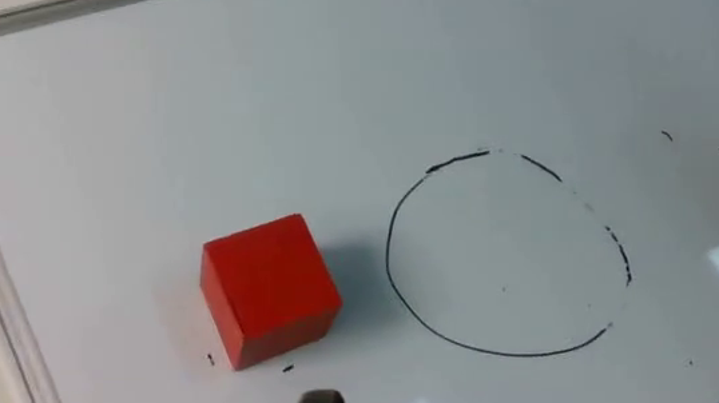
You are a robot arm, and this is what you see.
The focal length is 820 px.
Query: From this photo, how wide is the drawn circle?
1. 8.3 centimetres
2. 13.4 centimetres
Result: 2.
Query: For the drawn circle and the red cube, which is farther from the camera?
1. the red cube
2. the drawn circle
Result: 2.
